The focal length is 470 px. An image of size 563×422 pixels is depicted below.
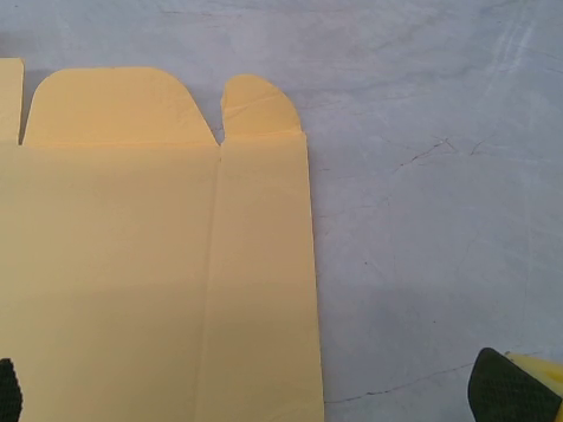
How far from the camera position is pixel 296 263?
0.608 feet

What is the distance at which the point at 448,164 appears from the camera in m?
0.221

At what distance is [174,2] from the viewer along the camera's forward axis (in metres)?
0.311

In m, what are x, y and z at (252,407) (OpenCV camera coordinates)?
(-0.010, 0.064, 0.151)

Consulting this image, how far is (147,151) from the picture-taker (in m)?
0.222

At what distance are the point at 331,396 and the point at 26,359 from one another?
0.107 meters

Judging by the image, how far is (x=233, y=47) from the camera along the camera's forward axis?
278mm

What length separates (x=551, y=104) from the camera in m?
0.249

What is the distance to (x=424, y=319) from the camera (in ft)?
0.567

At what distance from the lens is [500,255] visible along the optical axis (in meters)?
0.191

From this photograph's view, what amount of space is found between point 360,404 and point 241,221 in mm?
84

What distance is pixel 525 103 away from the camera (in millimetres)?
249

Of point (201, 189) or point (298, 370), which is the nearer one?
point (298, 370)

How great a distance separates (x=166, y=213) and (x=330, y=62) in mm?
137

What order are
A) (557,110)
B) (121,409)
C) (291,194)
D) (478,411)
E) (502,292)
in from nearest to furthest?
(478,411) < (121,409) < (502,292) < (291,194) < (557,110)

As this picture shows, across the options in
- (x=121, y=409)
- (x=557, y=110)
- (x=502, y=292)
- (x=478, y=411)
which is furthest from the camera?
(x=557, y=110)

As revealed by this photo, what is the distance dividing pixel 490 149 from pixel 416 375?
0.395 feet

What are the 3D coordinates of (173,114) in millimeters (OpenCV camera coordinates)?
(-52, -46, 218)

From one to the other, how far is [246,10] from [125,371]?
0.243 meters

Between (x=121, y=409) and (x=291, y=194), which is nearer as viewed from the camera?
(x=121, y=409)

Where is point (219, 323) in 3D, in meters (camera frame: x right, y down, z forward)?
(-0.023, 0.041, 0.169)

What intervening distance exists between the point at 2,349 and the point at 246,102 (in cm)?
15.3

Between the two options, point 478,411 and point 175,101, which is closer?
point 478,411
